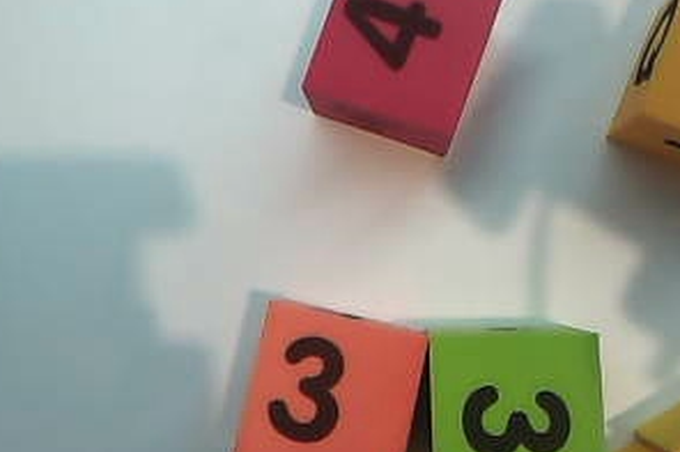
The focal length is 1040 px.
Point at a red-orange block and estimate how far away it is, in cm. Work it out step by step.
Position in the image: (334, 382)
Opposite edges: (252, 382), (411, 419)
Apparent size = √((411 − 252)² + (419 − 382)²) = 163 px
Real size ≈ 4.9 cm
Distance from the camera = focal length × real size / apparent size = 1040 × 4.9 / 163 = 31.3 cm
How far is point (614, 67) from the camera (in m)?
0.372
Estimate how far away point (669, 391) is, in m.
0.357
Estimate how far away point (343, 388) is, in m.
0.315
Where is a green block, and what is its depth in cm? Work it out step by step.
Position in the image: (497, 382)
Opposite edges: (431, 419), (604, 412)
Apparent size = √((604 − 431)² + (419 − 412)²) = 173 px
Real size ≈ 5.1 cm
Distance from the camera = focal length × real size / apparent size = 1040 × 5.1 / 173 = 30.7 cm
